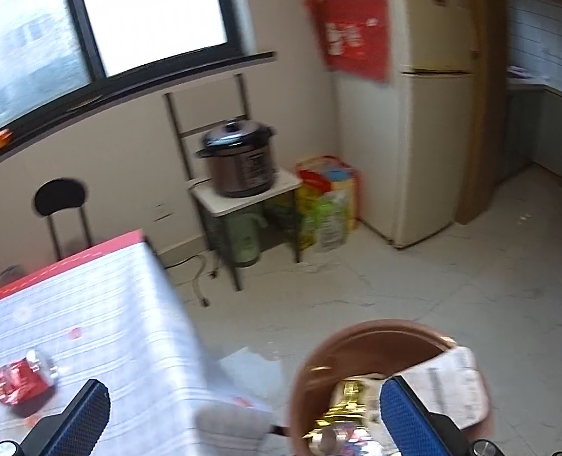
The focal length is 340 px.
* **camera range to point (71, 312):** 0.466 metres
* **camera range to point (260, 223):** 1.572 metres
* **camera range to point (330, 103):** 1.718 metres
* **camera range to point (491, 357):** 1.054 metres
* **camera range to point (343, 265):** 1.554 metres
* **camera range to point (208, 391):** 0.319 metres
